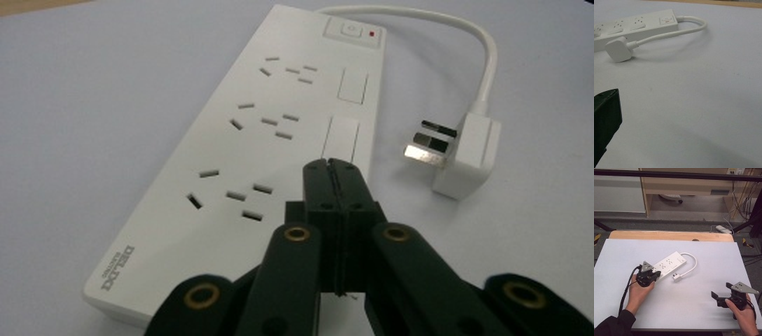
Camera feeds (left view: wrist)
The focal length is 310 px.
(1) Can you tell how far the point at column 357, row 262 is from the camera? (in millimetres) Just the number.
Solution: 80
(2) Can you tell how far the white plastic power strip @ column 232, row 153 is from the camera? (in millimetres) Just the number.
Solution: 133
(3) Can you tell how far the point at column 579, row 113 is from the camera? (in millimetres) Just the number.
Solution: 217
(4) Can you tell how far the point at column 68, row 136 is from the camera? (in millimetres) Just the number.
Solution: 161
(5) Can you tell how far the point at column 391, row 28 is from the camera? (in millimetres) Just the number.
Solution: 265
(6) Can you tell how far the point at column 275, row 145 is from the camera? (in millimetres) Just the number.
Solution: 138
